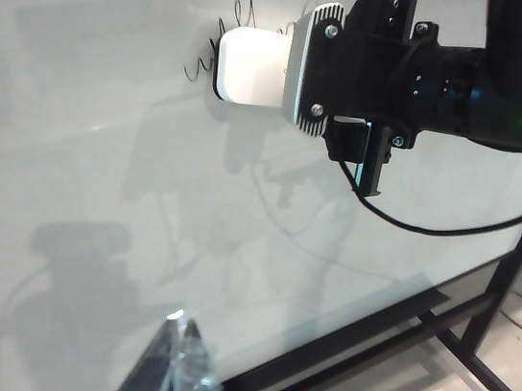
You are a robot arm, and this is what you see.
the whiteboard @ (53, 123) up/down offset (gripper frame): Down by 6 cm
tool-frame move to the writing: Right by 0 cm, up by 0 cm and forward by 31 cm
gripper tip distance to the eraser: 31 cm
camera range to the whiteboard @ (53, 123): 34 cm
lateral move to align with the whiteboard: Left by 13 cm
